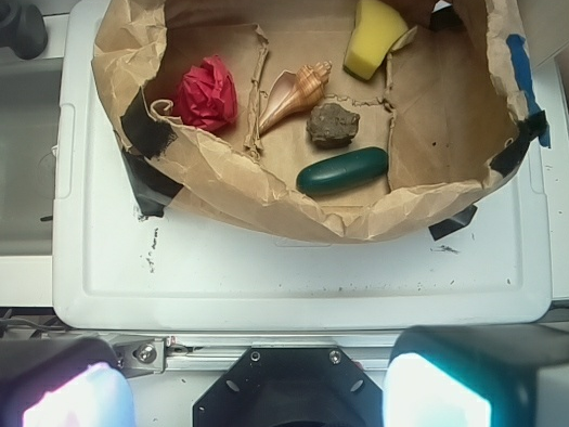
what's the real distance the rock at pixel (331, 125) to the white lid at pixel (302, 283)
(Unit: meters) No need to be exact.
0.12
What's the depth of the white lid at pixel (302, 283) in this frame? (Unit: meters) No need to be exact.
0.28
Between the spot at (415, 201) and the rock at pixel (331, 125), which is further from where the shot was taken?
rock at pixel (331, 125)
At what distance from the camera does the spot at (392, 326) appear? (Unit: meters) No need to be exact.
0.29
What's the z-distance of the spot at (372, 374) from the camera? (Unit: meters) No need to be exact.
0.28
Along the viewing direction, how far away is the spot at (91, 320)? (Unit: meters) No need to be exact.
0.27
